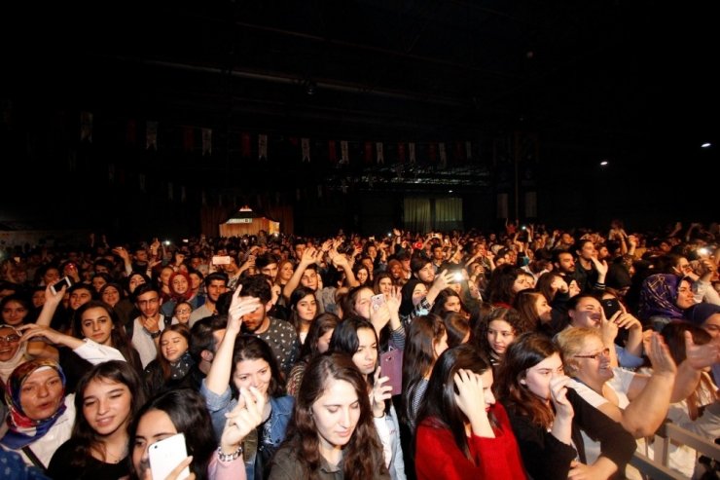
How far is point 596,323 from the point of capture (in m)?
3.13

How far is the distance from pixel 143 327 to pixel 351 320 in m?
2.46

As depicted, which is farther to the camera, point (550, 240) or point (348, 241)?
point (348, 241)

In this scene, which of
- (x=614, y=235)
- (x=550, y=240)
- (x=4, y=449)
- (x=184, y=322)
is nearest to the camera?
(x=4, y=449)

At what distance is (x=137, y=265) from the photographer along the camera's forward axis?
7.61 metres

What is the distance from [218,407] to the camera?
1.95 m

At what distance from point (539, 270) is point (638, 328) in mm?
3085

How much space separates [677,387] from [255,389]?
2599 millimetres

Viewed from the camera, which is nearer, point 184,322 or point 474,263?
point 184,322

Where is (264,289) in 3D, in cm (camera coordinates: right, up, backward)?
(-86, -45, -325)

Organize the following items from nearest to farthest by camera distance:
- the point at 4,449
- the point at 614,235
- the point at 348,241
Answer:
the point at 4,449
the point at 614,235
the point at 348,241

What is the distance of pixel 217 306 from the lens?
3.63 m

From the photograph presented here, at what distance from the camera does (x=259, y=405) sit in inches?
59.9

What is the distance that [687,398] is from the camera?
238 cm

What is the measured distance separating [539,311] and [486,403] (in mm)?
2141

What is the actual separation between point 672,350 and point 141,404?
340 cm

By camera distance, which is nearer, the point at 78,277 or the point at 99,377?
the point at 99,377

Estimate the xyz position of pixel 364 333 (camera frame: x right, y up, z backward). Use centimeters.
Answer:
(3, -62, -242)

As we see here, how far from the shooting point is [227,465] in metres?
1.49

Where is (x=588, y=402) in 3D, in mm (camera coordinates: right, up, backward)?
(1246, -887, -1975)

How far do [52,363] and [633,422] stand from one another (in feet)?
10.6

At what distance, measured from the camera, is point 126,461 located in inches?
68.7

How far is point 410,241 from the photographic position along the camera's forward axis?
1313cm
